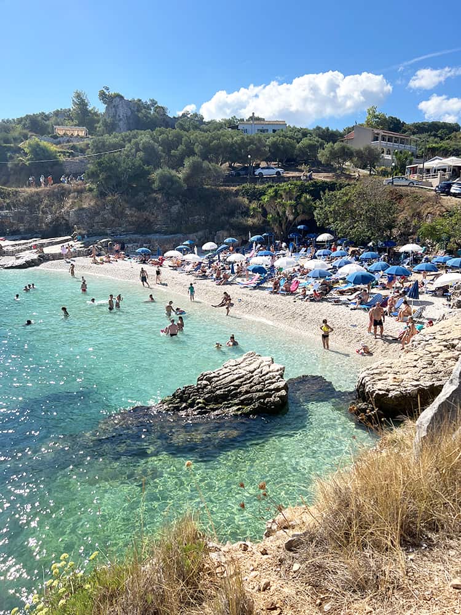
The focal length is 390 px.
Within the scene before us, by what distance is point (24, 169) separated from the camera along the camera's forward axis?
202ft

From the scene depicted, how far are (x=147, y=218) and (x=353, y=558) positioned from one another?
47596 millimetres

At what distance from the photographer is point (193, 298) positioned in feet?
85.0

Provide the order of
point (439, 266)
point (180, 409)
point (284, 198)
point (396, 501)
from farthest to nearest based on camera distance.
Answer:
point (284, 198) → point (439, 266) → point (180, 409) → point (396, 501)

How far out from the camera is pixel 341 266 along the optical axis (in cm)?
2544

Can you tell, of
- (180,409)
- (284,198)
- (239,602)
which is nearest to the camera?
(239,602)

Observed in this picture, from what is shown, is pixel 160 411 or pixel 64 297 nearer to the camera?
pixel 160 411

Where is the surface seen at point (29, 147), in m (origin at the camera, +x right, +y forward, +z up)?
(-32.88, 63.25, 26.13)

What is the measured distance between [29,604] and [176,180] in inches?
1816

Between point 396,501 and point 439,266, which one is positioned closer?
point 396,501

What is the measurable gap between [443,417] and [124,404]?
10.1 meters

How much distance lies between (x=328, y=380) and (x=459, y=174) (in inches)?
1731

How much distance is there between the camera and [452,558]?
405 cm

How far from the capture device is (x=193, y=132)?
5728 cm

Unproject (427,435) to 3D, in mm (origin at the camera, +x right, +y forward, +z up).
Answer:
(2918, 5719, -1889)

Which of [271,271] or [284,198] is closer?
[271,271]

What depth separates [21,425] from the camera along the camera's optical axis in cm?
1188

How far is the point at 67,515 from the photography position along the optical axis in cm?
809

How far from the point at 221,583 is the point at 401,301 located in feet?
63.4

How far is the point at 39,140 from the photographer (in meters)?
70.7

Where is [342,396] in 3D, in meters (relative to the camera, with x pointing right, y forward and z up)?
(3.69, 12.70, -2.92)

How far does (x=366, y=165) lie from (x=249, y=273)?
38.6 m

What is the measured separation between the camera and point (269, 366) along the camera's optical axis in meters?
12.9
